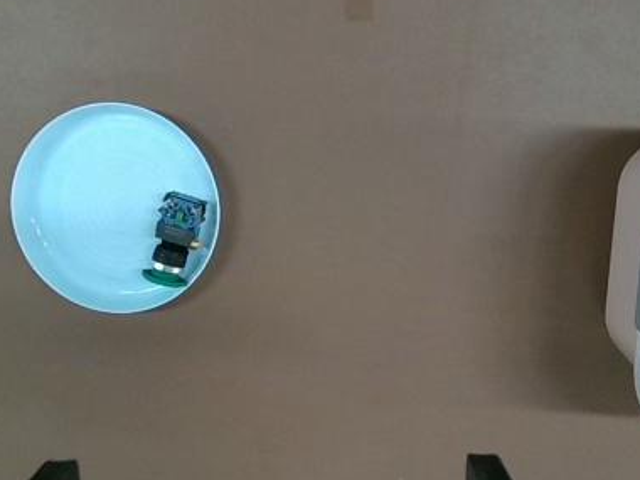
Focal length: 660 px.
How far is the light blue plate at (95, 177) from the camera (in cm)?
56.7
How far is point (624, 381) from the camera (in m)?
0.583
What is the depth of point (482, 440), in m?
0.597
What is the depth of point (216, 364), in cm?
59.9
